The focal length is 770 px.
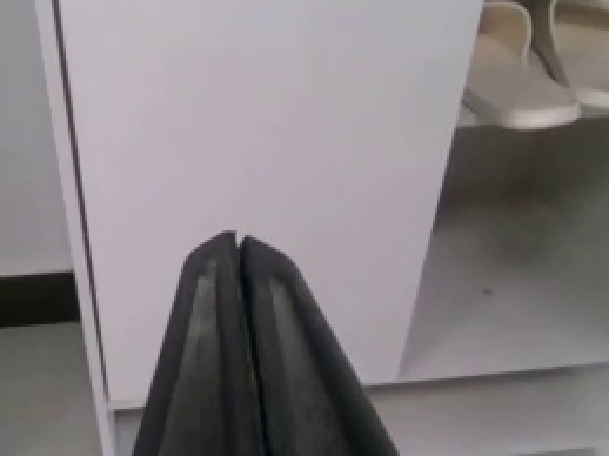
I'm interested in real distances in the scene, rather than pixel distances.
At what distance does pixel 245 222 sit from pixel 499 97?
0.198m

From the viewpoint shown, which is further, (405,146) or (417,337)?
(417,337)

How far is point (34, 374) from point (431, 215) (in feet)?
1.472

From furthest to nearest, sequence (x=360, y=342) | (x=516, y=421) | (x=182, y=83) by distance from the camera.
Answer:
(x=516, y=421)
(x=360, y=342)
(x=182, y=83)

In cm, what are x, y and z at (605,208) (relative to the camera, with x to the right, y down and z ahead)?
(24.9, -1.5, 71.0)

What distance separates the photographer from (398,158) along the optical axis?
1.623 feet

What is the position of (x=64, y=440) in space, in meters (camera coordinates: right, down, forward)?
(-0.226, 0.201, 0.699)

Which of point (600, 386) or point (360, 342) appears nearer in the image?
point (360, 342)

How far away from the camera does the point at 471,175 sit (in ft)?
2.616

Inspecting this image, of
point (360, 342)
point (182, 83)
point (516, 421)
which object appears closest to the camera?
point (182, 83)

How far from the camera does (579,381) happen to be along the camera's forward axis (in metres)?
0.769

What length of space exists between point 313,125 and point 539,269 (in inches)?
13.49

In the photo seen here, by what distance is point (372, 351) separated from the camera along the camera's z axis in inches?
23.36

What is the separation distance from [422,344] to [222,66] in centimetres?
31.9

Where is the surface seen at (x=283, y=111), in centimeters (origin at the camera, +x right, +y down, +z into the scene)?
(-1.4, -6.6, 45.9)

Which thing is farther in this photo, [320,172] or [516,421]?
[516,421]

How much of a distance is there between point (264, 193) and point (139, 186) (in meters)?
0.077

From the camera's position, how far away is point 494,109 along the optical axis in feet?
1.806

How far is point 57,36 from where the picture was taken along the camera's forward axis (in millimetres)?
404

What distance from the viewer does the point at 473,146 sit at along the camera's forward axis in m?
0.784

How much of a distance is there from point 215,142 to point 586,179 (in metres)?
0.405

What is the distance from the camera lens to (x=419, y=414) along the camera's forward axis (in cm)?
73.8

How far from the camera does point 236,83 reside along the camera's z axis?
0.442m
